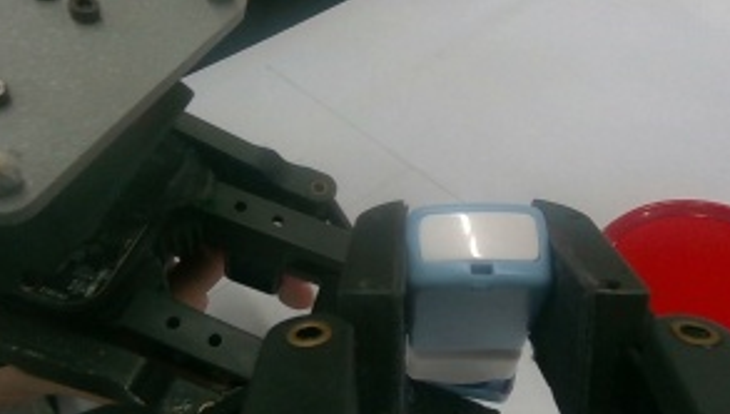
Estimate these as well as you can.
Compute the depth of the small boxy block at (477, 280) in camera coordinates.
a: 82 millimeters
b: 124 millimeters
a
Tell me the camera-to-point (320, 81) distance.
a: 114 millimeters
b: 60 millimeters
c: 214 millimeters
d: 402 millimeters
d
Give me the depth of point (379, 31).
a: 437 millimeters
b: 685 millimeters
a
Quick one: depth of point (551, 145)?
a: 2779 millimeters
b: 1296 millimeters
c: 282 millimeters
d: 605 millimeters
c
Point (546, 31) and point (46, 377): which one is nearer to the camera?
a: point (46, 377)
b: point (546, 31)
a
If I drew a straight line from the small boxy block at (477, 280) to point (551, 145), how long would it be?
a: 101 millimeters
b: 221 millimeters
b
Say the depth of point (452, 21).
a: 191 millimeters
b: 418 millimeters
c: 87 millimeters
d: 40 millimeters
b
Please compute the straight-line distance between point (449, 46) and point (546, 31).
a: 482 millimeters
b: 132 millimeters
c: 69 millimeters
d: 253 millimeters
c
